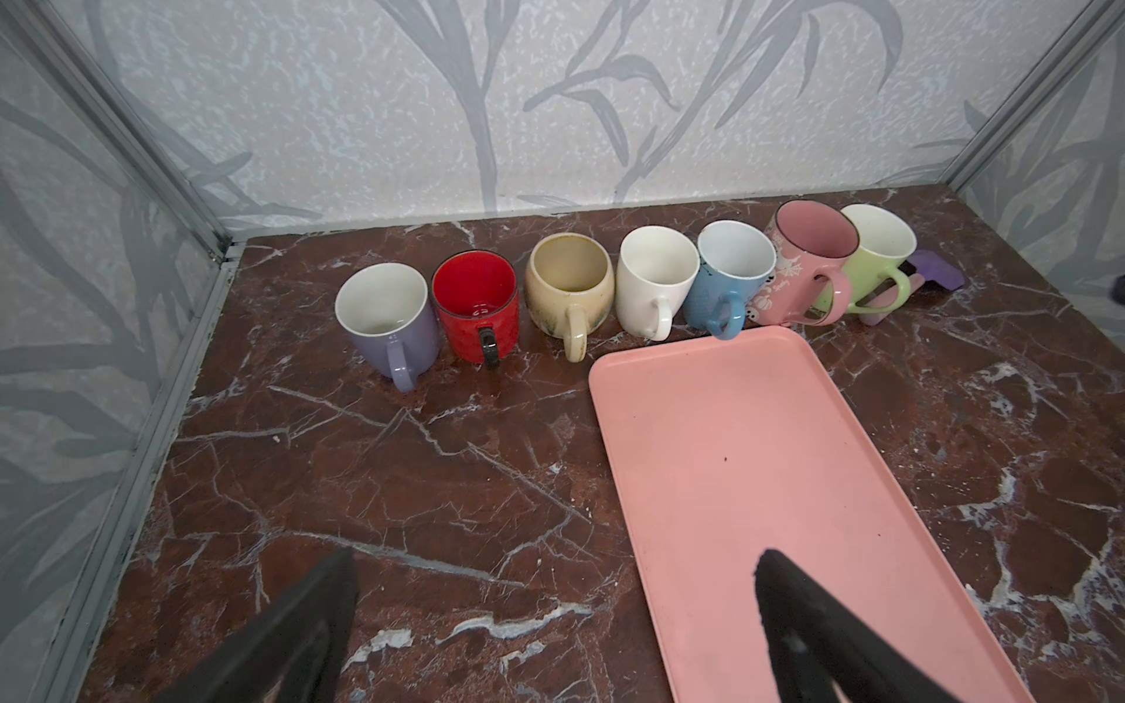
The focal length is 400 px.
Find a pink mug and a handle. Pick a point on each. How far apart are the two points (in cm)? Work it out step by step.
Pink mug: at (814, 238), depth ≈ 44.1 cm
Handle: at (724, 333), depth ≈ 40.5 cm
Difference across the image ≈ 15.4 cm
Depth difference = 44.1 − 40.5 = 3.6 cm
Total distance = √(difference across the image² + depth difference²) = √(15.4² + 3.6²) = 15.8 cm
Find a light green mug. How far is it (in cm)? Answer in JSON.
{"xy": [888, 240], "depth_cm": 45.8}
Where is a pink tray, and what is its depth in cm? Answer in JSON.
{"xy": [747, 464], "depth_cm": 39.8}
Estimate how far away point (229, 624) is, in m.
0.32
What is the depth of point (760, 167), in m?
0.64
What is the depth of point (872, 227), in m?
0.47
